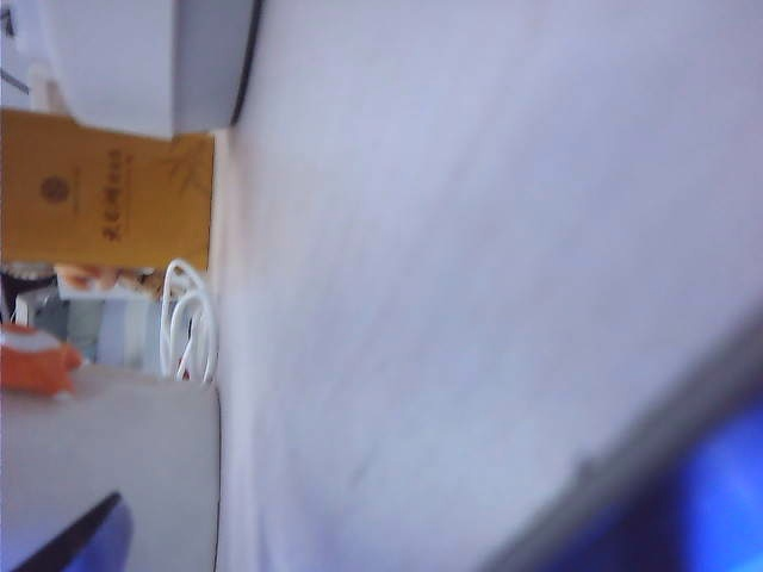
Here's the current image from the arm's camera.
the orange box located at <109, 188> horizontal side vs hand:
Left
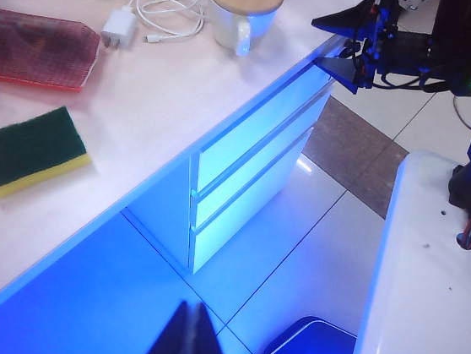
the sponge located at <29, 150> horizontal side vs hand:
Left
